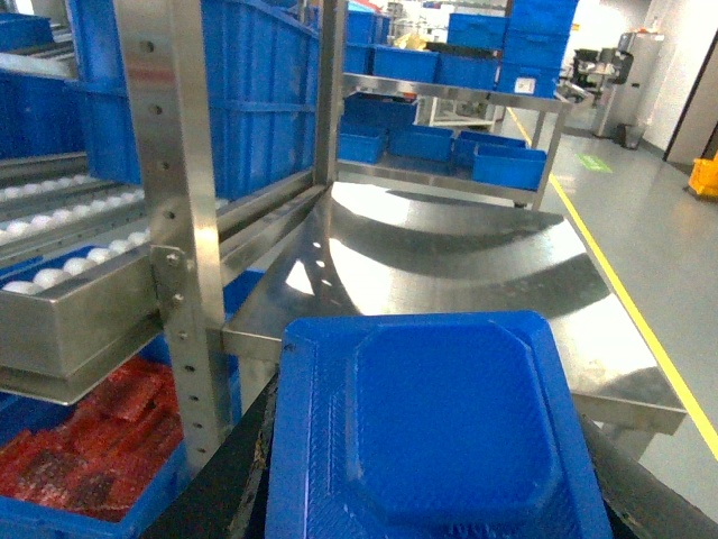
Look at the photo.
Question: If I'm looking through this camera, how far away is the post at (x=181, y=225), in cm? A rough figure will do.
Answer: I'd say 45 centimeters.

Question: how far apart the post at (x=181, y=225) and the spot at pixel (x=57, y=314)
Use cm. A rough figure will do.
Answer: That's roughly 14 centimeters.

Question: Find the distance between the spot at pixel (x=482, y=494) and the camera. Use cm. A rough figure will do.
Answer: 6 centimeters from the camera.

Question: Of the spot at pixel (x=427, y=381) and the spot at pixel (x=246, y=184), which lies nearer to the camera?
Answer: The nearer one is the spot at pixel (x=427, y=381).

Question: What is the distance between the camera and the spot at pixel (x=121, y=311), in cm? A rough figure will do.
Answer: Estimated at 44 centimeters.

